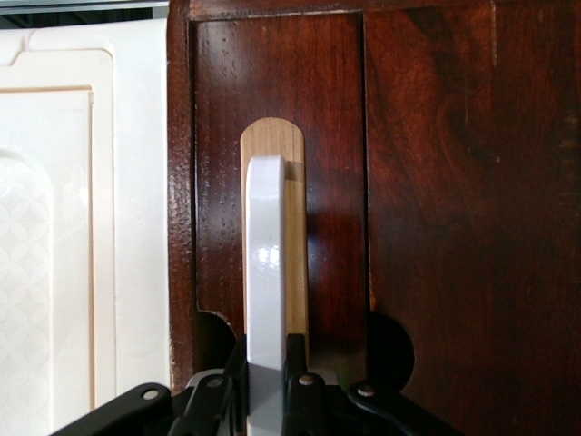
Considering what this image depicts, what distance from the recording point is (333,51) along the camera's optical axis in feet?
0.521

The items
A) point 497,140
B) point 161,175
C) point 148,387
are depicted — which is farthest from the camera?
point 161,175

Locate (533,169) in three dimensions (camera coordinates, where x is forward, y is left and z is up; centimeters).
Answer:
(14.9, -10.2, 2.3)

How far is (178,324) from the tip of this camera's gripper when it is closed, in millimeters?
44

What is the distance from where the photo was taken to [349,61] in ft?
0.518

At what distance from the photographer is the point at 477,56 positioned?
0.151m

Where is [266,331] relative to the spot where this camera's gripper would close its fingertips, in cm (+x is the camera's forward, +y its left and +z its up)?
(-3.4, -0.2, 1.3)

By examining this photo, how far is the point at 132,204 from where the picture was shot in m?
0.172

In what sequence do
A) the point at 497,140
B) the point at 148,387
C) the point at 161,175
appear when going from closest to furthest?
1. the point at 148,387
2. the point at 497,140
3. the point at 161,175

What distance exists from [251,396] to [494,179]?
133 millimetres

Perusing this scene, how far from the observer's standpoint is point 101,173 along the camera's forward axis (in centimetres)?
17.4

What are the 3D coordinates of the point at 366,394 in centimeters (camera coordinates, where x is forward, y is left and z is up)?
(10.5, -2.2, -5.1)

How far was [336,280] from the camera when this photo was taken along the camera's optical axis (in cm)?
15.9

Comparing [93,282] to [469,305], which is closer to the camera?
[469,305]

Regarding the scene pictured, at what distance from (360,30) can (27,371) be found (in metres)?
0.235

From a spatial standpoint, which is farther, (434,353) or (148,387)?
(434,353)

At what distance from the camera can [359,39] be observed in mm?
157

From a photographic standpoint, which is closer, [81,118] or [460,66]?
[460,66]

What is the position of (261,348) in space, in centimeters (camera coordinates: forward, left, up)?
(13.0, 1.1, -4.6)

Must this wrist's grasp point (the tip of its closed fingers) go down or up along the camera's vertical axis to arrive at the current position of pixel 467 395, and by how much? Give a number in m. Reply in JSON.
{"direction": "down", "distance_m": 0.023}

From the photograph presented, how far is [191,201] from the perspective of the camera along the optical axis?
0.167 meters

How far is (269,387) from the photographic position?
13.0cm

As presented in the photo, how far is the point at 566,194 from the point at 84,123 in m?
0.225

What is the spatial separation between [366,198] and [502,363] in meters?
0.092

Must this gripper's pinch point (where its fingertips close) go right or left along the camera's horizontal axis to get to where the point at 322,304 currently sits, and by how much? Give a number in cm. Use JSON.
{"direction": "right", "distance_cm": 2.6}

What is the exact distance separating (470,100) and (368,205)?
2.49 inches
